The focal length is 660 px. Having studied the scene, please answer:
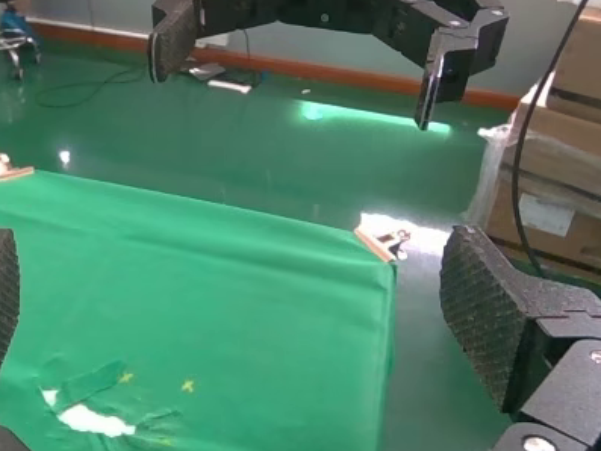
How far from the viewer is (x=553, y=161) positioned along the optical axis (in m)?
1.99

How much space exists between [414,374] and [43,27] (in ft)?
9.39

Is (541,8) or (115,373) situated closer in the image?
(115,373)

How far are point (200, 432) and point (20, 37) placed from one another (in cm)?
315.1

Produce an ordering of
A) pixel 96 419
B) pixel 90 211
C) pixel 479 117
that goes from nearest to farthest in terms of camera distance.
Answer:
pixel 96 419 < pixel 90 211 < pixel 479 117

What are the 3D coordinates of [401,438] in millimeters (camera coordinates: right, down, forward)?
(233, 510, 1650)

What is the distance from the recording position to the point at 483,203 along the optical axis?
213.5cm

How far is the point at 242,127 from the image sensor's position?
2.89 meters

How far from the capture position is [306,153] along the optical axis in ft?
9.01

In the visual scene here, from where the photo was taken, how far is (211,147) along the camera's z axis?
2.71 meters

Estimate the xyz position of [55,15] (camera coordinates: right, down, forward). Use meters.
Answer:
(-1.360, -1.169, 3.466)

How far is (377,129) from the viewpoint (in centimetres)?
298.4

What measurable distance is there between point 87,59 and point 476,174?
2.05 metres

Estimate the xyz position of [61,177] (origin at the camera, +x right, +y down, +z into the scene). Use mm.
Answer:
(-352, -70, 927)

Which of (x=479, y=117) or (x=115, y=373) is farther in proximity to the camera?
(x=479, y=117)

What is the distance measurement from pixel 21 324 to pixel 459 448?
4.112 ft

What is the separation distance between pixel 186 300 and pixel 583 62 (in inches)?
59.23

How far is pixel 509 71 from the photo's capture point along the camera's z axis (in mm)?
3120

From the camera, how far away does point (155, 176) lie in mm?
2489

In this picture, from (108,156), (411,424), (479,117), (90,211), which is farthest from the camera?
(479,117)

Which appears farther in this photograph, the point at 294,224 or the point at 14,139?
the point at 14,139

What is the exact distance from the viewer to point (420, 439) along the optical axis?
1657 millimetres

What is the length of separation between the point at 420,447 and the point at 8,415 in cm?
123.9
